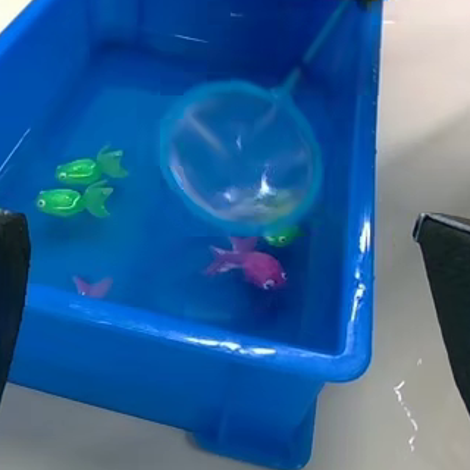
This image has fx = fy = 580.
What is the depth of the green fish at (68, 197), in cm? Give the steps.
Real size ≈ 3.3 cm
Opposite edges: (37, 197), (105, 199)
Size in pixels = √((105 - 37)² + (199 - 197)²) = 68 px
Depth = focal length × real size / size in pixels = 580 × 3.3 / 68 = 28.1 cm
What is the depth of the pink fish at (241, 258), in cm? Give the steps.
Real size ≈ 3.3 cm
Opposite edges: (213, 251), (282, 269)
Size in pixels = √((282 - 213)² + (269 - 251)²) = 71 px
Depth = focal length × real size / size in pixels = 580 × 3.3 / 71 = 27.0 cm
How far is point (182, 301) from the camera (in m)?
0.252
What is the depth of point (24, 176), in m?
0.299
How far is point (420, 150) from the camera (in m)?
0.361
